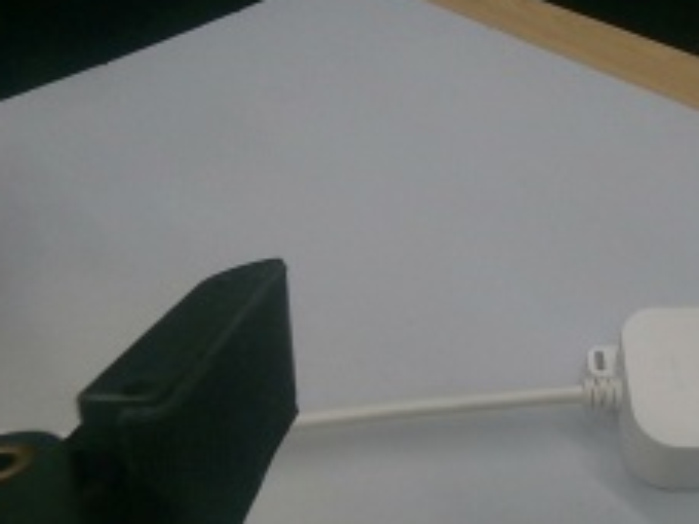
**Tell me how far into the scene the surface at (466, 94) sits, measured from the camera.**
The surface at (466, 94) sits about 0.470 m away.

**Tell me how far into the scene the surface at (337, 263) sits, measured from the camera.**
The surface at (337, 263) sits about 0.367 m away.

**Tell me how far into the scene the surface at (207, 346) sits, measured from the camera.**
The surface at (207, 346) sits about 0.075 m away.

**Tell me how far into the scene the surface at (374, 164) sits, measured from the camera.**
The surface at (374, 164) sits about 0.427 m away.

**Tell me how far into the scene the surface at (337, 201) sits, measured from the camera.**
The surface at (337, 201) sits about 0.405 m away.

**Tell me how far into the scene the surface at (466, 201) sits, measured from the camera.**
The surface at (466, 201) sits about 0.386 m away.

